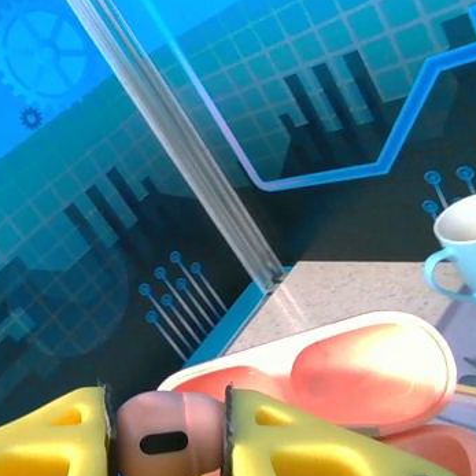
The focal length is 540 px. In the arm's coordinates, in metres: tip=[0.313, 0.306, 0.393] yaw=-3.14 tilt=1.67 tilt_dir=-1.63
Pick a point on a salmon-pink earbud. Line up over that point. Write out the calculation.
Salmon-pink earbud: pixel (170, 432)
Where the gripper would land: (170, 421)
Error right in the image: about 0.003 m
Error up in the image: about -0.010 m
Image right, in the arm's axes = (cos(yaw), sin(yaw)) = (cos(-3.14), sin(-3.14)) = (-1.000, -0.002)
Image up, in the arm's axes = (-sin(yaw), cos(yaw)) = (0.002, -1.000)
Move = error right * image right + error up * image up = 0.003 * (-1.000, -0.002) + (-0.010) * (0.002, -1.000) = (-0.003, 0.010) m
Goal = tip + move = (0.313, 0.306) + (-0.003, 0.010) = (0.310, 0.316) m
Length of the move = sqrt((-0.003)^2 + 0.010^2) = 0.010 m
Lined up already (within 0.02 m)? 0.010 < 0.02, so yes
